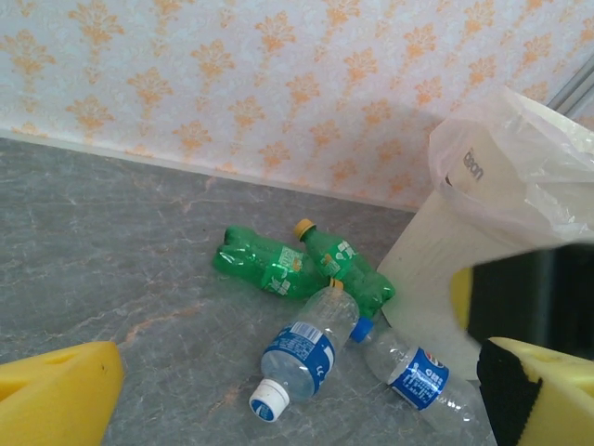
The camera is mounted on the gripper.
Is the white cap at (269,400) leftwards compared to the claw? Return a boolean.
true
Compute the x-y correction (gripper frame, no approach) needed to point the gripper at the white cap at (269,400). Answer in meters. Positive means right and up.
[-0.023, -0.204]
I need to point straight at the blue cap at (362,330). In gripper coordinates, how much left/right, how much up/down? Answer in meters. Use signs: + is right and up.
[+0.077, -0.228]
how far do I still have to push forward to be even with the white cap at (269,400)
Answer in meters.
0.149
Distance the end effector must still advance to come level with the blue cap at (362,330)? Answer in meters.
0.264
